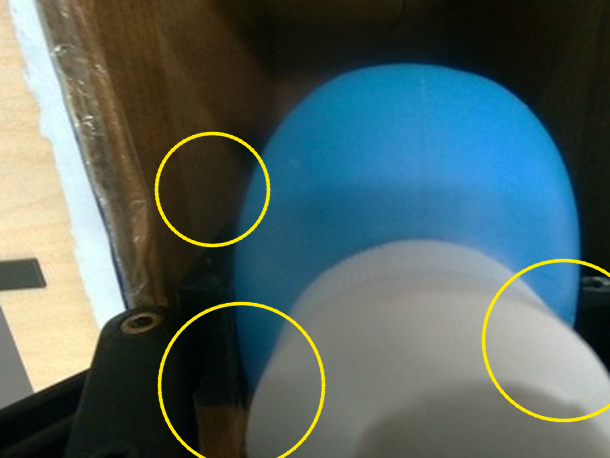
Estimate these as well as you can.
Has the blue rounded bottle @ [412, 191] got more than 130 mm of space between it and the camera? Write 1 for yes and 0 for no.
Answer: 0
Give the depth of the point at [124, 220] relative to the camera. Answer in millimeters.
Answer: ~76 mm
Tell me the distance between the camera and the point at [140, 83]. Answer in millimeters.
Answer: ~80 mm
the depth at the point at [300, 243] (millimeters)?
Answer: ~81 mm
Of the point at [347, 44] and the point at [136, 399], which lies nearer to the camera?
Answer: The point at [136, 399]
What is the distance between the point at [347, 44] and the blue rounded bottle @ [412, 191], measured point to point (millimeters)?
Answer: ~158 mm
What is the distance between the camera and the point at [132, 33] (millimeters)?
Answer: ~78 mm
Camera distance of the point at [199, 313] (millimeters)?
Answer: ~88 mm
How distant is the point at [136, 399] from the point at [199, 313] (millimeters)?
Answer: ~23 mm
